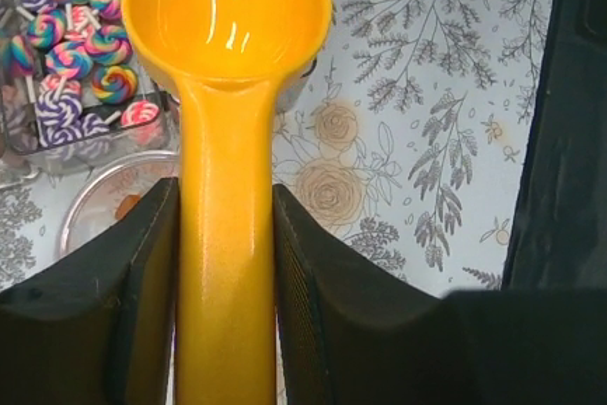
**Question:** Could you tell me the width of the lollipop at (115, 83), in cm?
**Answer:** 2.7 centimeters

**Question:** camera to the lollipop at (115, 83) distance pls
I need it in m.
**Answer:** 0.330 meters

